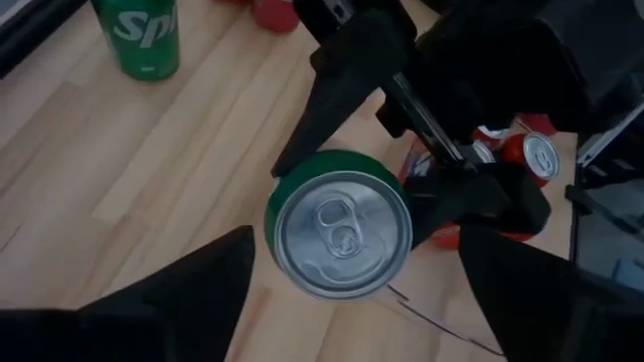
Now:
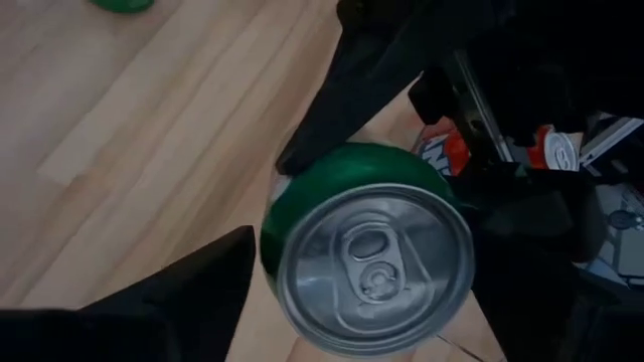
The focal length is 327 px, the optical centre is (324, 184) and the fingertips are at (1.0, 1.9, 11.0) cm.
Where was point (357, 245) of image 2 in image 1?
[326, 215]
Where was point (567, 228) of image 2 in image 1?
[507, 205]
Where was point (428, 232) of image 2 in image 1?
[375, 204]
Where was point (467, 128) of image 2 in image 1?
[423, 136]
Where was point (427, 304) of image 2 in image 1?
[383, 258]
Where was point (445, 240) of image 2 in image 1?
[388, 209]
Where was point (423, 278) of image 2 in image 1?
[376, 238]
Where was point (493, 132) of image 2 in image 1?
[441, 136]
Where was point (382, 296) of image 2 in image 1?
[348, 252]
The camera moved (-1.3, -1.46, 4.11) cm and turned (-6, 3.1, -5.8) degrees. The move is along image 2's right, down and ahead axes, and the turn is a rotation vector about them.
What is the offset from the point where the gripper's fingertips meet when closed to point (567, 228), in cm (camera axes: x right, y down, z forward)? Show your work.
Match in image 1: (507, 205)
Lens distortion: small
Corrected for the turn = (507, 205) rotated by (6, -3.1, 5.8) degrees = (483, 188)
Parallax in x = 483 - 567 = -84 px
Pixels from centre = 483 - 324 = 159 px
Depth = (focal length · move right - pixels from centre · move ahead) / parallax = (327 · (-1.3) - 159 · 4.11) / (-84) = (-425.1 - 653.49) / (-84) = -1078.59 / (-84) = 12.8 cm
Right of the camera = (x - centre x) · depth / focal length = (567 - 324) · 12.8 / 327 = 9.5 cm
Down from the camera = (y - centre y) · depth / focal length = (228 - 184) · 12.8 / 327 = 1.7 cm
Offset = (right, down, depth) - fingertips = (9.5, 1.7, 12.8) - (1.0, 1.9, 11.0) = (8.5, -0.2, 1.8) cm
Between the fingers? no
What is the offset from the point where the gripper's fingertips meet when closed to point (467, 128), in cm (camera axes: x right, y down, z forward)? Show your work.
Match in image 1: (423, 136)
Lens distortion: small
Corrected for the turn = (423, 136) rotated by (6, -3.1, 5.8) degrees = (412, 111)
Parallax in x = 412 - 467 = -55 px
Pixels from centre = 412 - 324 = 88 px
Depth = (focal length · move right - pixels from centre · move ahead) / parallax = (327 · (-1.3) - 88 · 4.11) / (-55) = (-425.1 - 361.68) / (-55) = -786.78 / (-55) = 14.3 cm
Right of the camera = (x - centre x) · depth / focal length = (467 - 324) · 14.3 / 327 = 6.3 cm
Down from the camera = (y - centre y) · depth / focal length = (128 - 184) · 14.3 / 327 = -2.4 cm
Offset = (right, down, depth) - fingertips = (6.3, -2.4, 14.3) - (1.0, 1.9, 11.0) = (5.3, -4.3, 3.3) cm
Between the fingers? no
